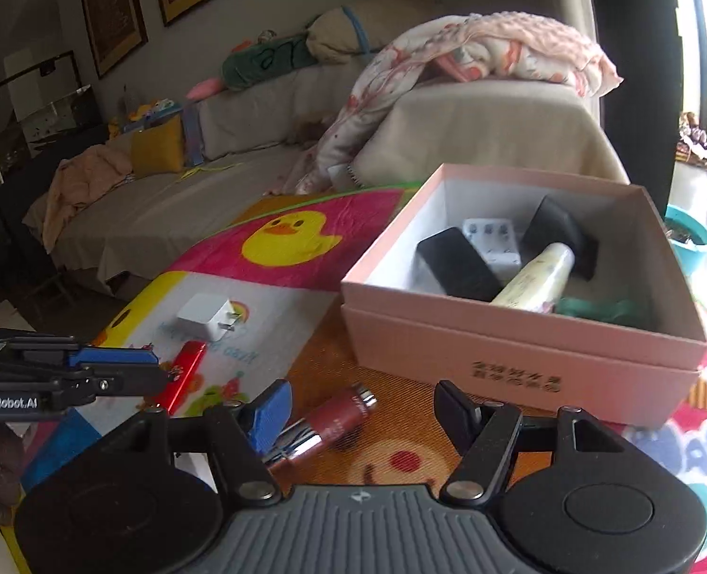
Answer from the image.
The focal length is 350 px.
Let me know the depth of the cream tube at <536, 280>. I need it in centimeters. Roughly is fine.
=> 22cm
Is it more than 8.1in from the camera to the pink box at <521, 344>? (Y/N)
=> N
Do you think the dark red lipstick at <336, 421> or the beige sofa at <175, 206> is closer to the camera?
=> the dark red lipstick
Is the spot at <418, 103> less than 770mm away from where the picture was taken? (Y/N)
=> Y
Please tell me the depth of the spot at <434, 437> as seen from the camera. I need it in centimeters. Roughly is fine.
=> 17cm
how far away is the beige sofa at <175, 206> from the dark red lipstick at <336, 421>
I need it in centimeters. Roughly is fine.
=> 92cm
